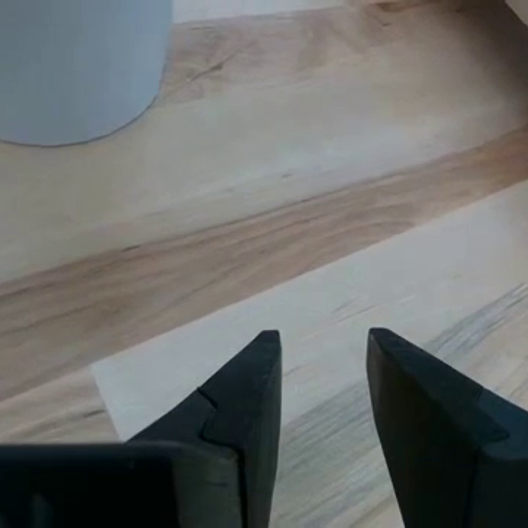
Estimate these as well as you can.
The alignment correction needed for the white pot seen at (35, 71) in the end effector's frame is 3.1 in left and 2.5 in up.
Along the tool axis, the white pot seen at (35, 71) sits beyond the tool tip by 1.9 in.
